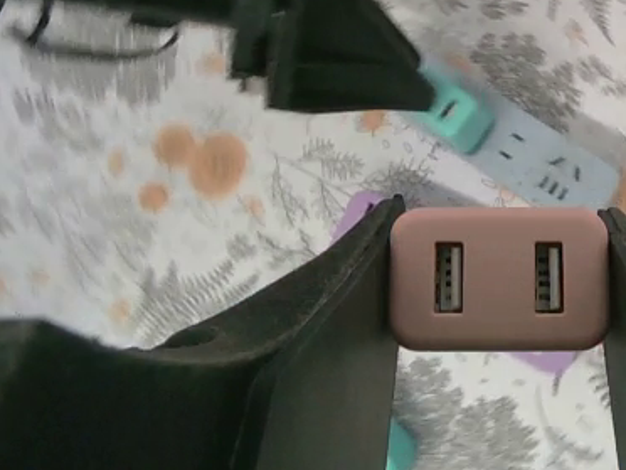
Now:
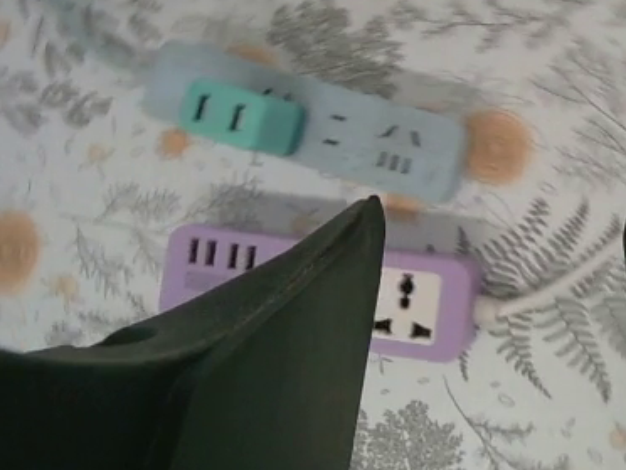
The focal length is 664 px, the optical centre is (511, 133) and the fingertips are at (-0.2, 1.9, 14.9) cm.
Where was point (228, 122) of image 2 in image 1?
[442, 110]
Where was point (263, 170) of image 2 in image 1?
[437, 164]
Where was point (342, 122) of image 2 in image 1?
[520, 141]
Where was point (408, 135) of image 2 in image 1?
[571, 169]
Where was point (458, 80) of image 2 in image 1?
[623, 136]
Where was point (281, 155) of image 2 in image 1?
[461, 154]
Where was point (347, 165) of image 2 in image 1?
[513, 178]
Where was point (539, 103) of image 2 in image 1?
out of view
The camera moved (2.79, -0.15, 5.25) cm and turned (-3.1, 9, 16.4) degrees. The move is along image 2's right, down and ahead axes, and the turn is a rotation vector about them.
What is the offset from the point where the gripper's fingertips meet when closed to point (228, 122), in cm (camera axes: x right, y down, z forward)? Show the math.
Same point in image 1: (442, 110)
Lens distortion: small
Corrected for the turn = (442, 110) rotated by (3.1, -9, -16.4) degrees = (326, 109)
Shift in x = 326 - 228 = 98 px
Pixels from centre = 326 - 511 = -185 px
Depth = (focal length × move right - pixels from centre × move ahead) / shift = (664 × 2.79 - (-185) × 5.25) / 98 = (1852.56 - (-971.25)) / 98 = 2823.81 / 98 = 28.8 cm
Right of the camera = (x - centre x) × depth / focal length = (228 - 511) × 28.8 / 664 = -12.3 cm
Down from the camera = (y - centre y) × depth / focal length = (122 - 133) × 28.8 / 664 = -0.5 cm
From the fingertips = (right, down, depth) - fingertips = (-12.3, -0.5, 28.8) - (-0.2, 1.9, 14.9) = (-12.1, -2.4, 13.9) cm
Is that point where the fingertips would close? no
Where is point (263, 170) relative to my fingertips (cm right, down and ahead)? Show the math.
Same point in image 1: (437, 164)
Lens distortion: small
Corrected for the turn = (437, 164) rotated by (3.1, -9, -16.4) degrees = (337, 164)
Shift in x = 337 - 263 = 74 px
Pixels from centre = 337 - 511 = -174 px
Depth = (focal length × move right - pixels from centre × move ahead) / shift = (664 × 2.79 - (-174) × 5.25) / 74 = (1852.56 - (-913.5)) / 74 = 2766.06 / 74 = 37.4 cm
Right of the camera = (x - centre x) × depth / focal length = (263 - 511) × 37.4 / 664 = -14.0 cm
Down from the camera = (y - centre y) × depth / focal length = (170 - 133) × 37.4 / 664 = 2.1 cm
From the fingertips = (right, down, depth) - fingertips = (-14.0, 2.1, 37.4) - (-0.2, 1.9, 14.9) = (-13.8, 0.2, 22.5) cm
Is that point where the fingertips would close? no
